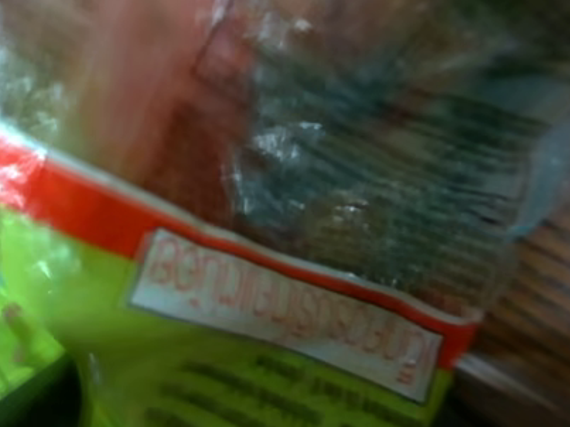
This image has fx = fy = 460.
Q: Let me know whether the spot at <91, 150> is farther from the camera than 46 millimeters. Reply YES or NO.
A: YES
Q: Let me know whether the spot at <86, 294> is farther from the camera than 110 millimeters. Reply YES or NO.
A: NO
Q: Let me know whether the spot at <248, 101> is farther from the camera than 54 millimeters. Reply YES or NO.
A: YES
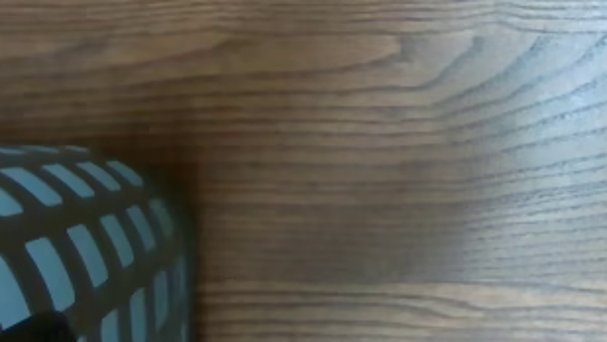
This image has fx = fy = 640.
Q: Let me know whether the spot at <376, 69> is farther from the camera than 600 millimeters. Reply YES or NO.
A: NO
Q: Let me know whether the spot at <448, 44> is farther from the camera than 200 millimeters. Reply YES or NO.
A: YES
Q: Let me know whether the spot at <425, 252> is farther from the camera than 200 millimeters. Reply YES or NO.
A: YES
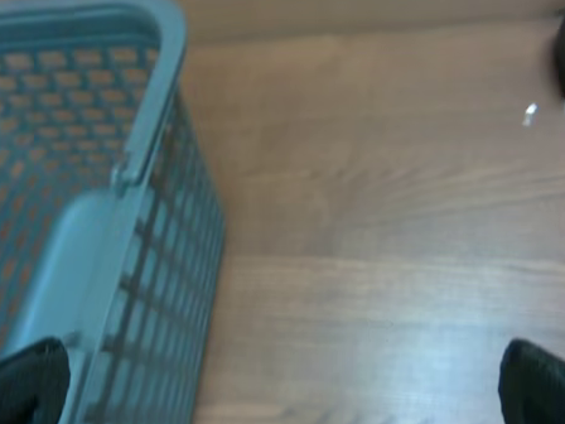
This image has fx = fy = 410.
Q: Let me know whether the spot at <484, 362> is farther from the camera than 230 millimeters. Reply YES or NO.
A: YES
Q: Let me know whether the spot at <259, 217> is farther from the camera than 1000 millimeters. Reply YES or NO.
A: NO
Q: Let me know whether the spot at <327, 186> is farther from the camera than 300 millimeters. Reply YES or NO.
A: YES
